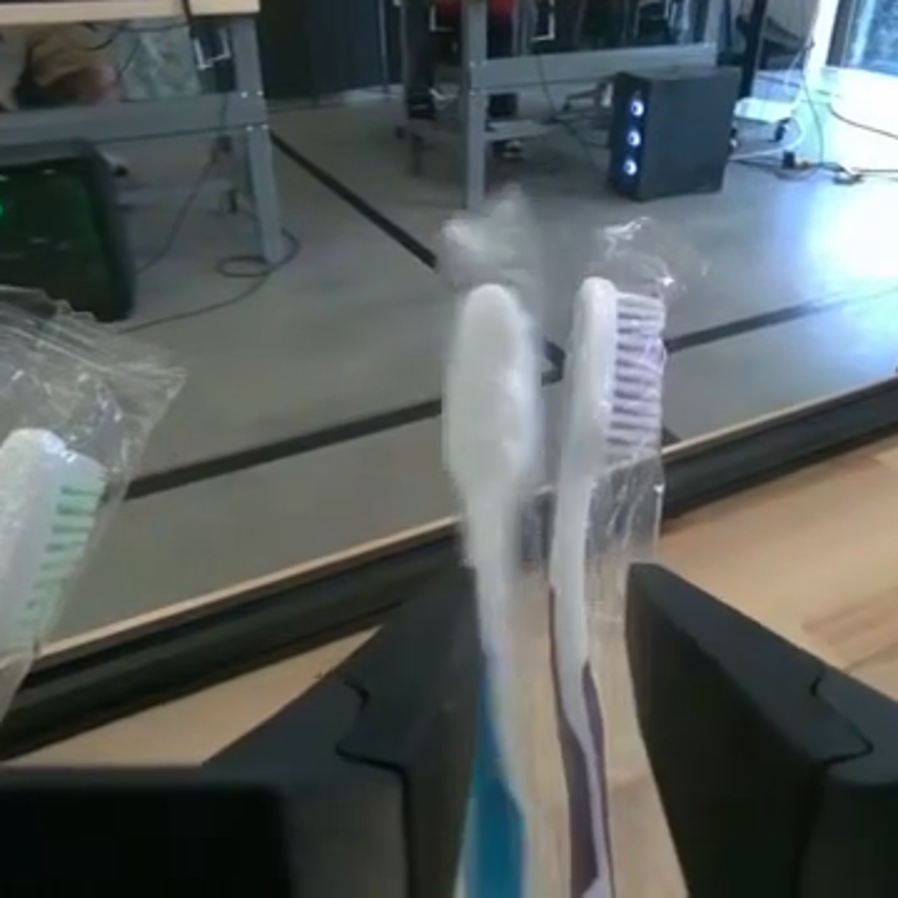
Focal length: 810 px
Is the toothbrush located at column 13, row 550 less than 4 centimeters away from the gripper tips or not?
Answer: no
